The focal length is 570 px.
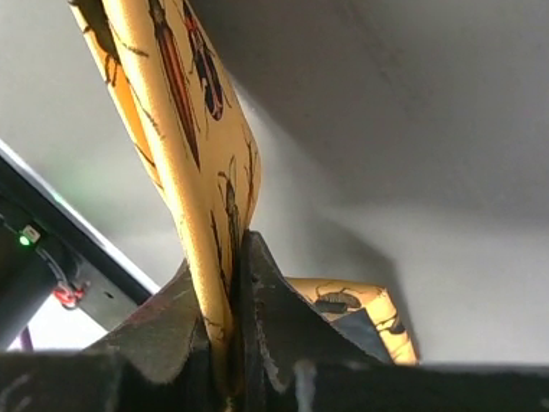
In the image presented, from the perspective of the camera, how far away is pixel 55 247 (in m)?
0.254

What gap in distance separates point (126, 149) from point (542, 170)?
0.413 ft

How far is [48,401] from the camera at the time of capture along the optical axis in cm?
3.3

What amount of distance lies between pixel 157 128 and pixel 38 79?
12.1 cm

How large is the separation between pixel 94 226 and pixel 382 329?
14.1 cm

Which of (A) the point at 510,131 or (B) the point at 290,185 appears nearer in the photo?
(A) the point at 510,131

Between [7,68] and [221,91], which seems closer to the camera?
[221,91]

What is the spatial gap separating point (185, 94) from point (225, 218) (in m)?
0.026

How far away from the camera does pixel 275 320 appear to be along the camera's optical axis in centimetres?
9.1

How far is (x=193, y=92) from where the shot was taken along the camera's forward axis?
9.5 centimetres

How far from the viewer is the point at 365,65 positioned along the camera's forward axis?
0.114 m

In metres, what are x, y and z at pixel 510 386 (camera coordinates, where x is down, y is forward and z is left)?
(0.011, 0.035, -0.014)

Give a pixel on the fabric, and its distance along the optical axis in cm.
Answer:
(133, 7), 7.2 cm

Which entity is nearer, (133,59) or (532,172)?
(133,59)

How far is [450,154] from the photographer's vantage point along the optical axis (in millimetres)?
123

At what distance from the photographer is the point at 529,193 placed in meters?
0.121

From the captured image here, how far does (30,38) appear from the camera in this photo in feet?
0.531

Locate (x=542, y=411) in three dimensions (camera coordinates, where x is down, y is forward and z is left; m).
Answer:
(0.012, 0.034, -0.015)
